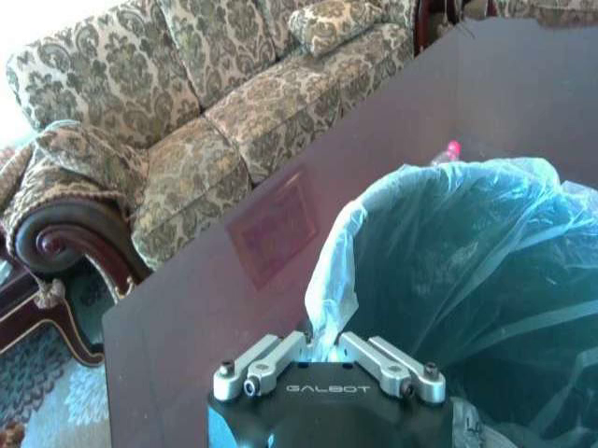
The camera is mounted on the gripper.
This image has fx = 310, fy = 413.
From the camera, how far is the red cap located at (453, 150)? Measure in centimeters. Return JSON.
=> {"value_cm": 80.1}
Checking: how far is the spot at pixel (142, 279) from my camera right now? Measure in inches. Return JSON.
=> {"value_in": 52.7}
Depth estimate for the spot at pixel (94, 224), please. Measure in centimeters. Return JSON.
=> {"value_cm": 118.9}
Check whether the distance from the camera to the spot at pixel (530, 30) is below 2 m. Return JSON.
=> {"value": true}
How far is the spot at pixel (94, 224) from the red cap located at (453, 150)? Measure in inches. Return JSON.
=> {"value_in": 50.7}
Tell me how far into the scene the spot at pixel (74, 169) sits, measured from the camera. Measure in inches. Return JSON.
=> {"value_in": 47.7}
